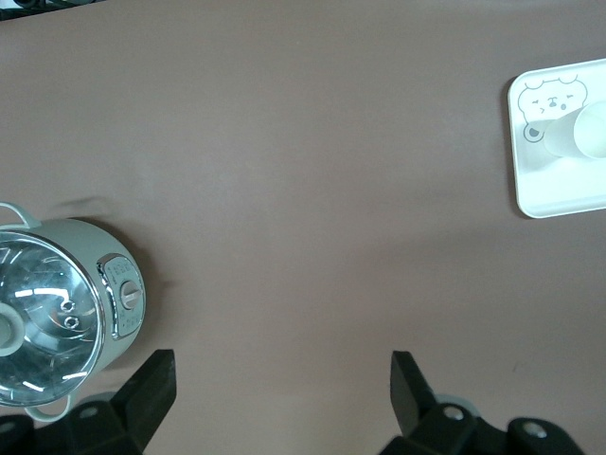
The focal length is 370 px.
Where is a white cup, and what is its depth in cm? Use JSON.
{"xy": [578, 135], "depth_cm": 47.7}
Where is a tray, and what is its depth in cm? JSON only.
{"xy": [554, 185], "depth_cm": 56.6}
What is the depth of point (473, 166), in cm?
56.9
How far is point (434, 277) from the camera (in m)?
0.59
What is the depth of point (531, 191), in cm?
56.7
